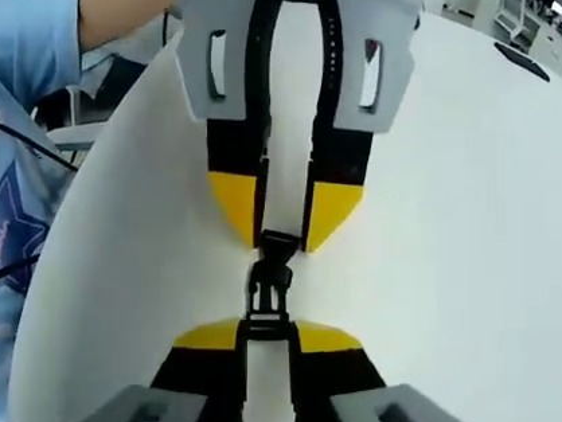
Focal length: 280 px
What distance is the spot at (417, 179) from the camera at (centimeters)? 18.3 cm
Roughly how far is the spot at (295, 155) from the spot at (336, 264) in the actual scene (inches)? 3.1 in
